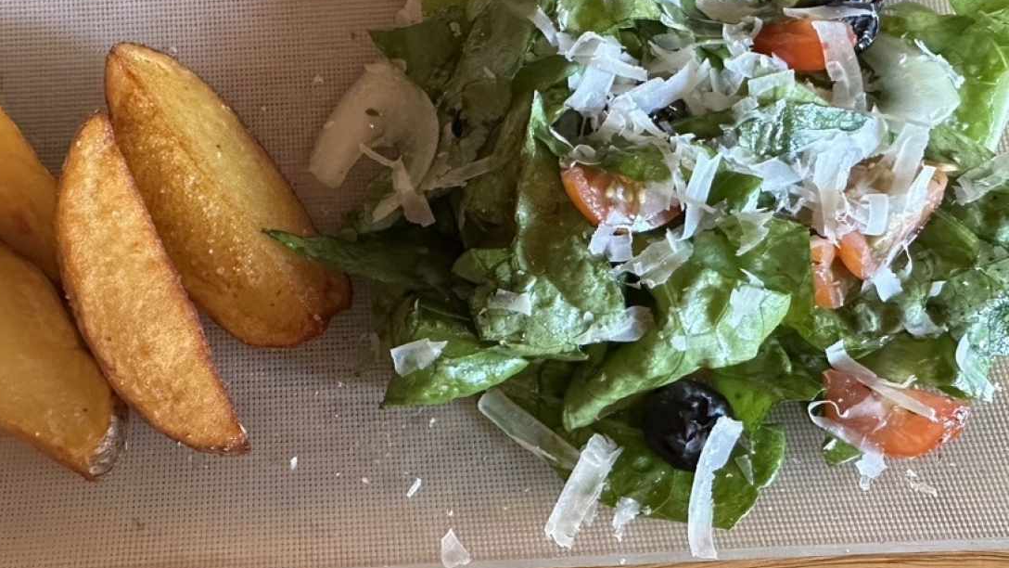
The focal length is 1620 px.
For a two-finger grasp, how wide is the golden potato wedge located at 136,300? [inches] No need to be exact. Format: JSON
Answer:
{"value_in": 1}
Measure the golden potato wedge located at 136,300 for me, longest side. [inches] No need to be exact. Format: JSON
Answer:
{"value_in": 3}
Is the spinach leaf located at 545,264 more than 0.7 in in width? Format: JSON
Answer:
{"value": true}
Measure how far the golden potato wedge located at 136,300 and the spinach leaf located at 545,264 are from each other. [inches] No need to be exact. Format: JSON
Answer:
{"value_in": 4}
